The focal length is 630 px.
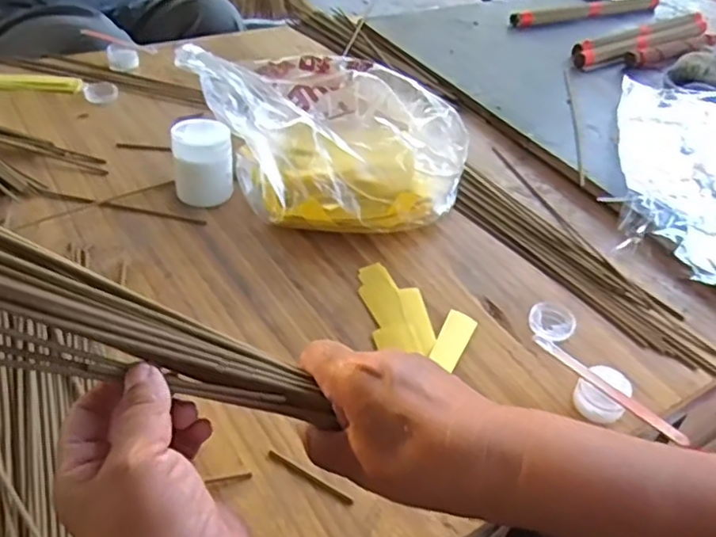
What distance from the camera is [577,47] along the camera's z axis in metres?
0.890

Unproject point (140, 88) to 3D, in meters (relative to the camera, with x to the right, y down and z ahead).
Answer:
(-0.270, -0.224, 0.779)

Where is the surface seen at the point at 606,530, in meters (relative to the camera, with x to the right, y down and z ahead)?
(0.104, 0.109, 0.262)

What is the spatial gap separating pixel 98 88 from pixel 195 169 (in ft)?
0.853

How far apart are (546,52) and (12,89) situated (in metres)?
0.714

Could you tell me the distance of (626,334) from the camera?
527 mm

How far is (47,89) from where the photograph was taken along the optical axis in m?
0.748

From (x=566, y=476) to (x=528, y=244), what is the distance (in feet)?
1.204

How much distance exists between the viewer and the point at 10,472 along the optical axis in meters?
0.369

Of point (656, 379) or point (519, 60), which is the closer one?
point (656, 379)

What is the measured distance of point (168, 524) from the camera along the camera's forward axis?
232 mm

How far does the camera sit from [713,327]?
1.773 ft

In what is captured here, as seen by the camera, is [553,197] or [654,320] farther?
[553,197]

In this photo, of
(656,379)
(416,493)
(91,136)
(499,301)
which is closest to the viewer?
(416,493)

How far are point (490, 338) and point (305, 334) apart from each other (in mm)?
150

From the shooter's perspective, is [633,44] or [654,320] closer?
[654,320]

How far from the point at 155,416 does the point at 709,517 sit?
9.02 inches

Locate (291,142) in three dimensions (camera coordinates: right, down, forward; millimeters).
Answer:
(-70, -132, 655)

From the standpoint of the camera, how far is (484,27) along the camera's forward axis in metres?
0.982

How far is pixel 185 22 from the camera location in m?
0.981

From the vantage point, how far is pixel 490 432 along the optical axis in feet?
0.888

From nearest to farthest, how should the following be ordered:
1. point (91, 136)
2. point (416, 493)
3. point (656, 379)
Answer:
1. point (416, 493)
2. point (656, 379)
3. point (91, 136)

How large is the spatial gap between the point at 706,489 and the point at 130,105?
2.272ft
